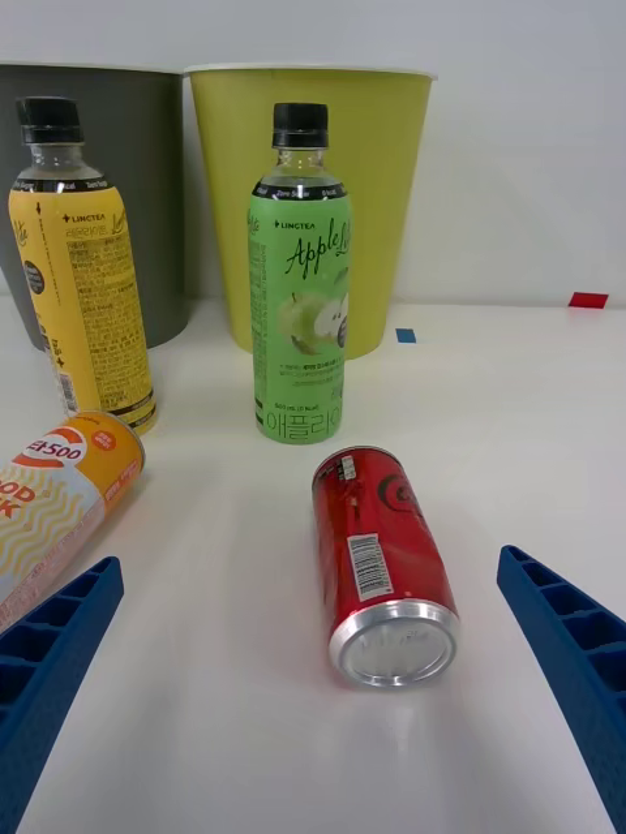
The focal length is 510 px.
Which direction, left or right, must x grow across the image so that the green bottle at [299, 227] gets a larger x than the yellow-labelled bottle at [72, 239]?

right

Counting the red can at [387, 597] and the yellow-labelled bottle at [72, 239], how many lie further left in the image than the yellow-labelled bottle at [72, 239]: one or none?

none

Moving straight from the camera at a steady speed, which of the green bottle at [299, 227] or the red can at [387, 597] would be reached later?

the green bottle

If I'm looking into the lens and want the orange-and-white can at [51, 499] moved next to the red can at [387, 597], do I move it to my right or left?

left

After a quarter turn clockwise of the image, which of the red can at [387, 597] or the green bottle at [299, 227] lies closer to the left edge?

the red can

